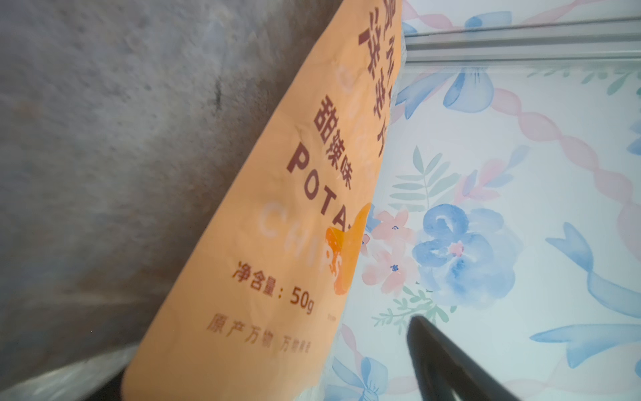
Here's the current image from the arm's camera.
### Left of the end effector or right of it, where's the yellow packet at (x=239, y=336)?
For the yellow packet at (x=239, y=336), it's left.

